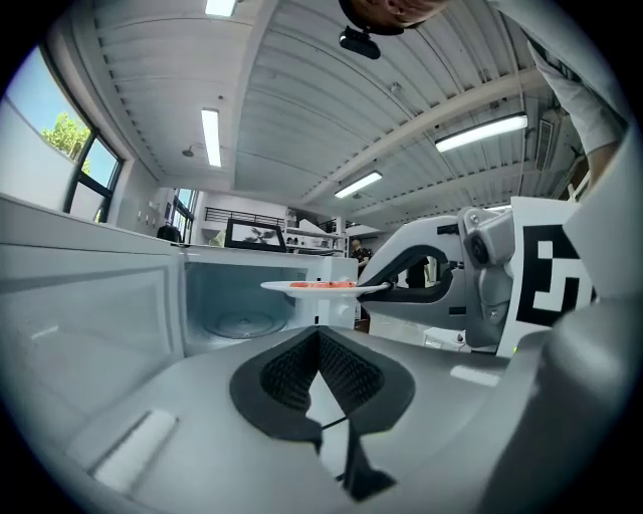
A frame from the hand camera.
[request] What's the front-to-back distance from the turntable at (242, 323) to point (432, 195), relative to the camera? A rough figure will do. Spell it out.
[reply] Two hundred fifty-six centimetres.
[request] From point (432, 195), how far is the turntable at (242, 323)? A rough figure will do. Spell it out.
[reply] Four hundred eighteen centimetres.
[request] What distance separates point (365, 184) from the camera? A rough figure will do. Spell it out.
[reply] Two hundred forty-five centimetres.
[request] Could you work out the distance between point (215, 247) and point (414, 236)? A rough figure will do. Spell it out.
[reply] Thirty-three centimetres.
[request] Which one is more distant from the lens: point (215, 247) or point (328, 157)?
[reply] Point (328, 157).
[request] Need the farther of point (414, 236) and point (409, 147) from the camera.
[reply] Point (409, 147).
